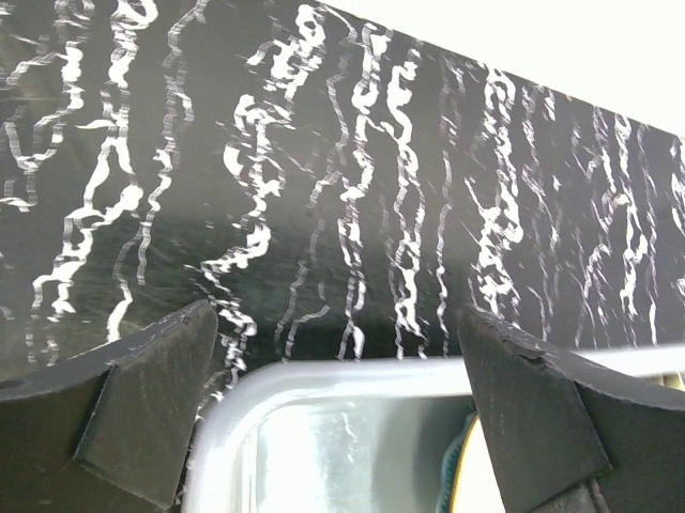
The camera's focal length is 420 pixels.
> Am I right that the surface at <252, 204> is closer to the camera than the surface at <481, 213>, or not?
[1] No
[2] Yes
[2] Yes
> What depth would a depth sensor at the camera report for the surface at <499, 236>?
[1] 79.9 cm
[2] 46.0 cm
[2] 46.0 cm
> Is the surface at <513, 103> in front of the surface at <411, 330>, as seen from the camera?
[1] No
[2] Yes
[1] No
